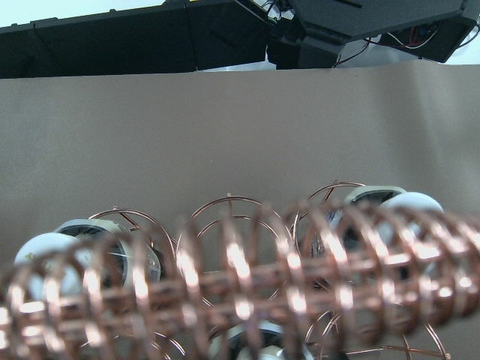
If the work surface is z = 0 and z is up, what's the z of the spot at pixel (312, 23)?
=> 4.7 cm
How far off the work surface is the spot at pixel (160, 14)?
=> 4.0 cm
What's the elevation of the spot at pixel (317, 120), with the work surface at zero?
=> 0.0 cm
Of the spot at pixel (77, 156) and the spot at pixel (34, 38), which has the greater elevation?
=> The spot at pixel (34, 38)
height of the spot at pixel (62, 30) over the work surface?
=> 4.0 cm
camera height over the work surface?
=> 36.9 cm
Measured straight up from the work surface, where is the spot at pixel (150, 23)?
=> 3.0 cm
